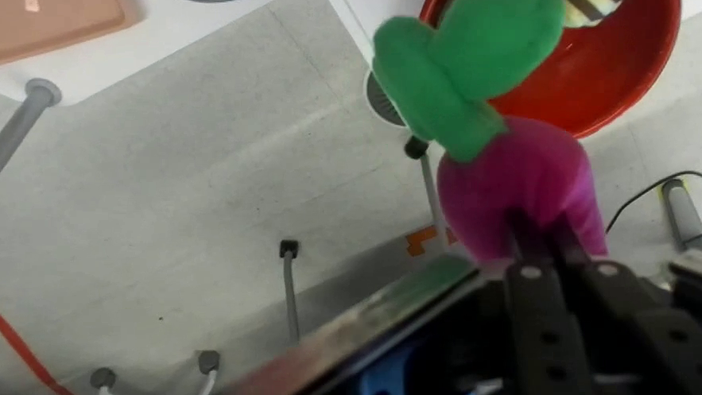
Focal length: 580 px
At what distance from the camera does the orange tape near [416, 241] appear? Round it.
About 172 cm from the camera.

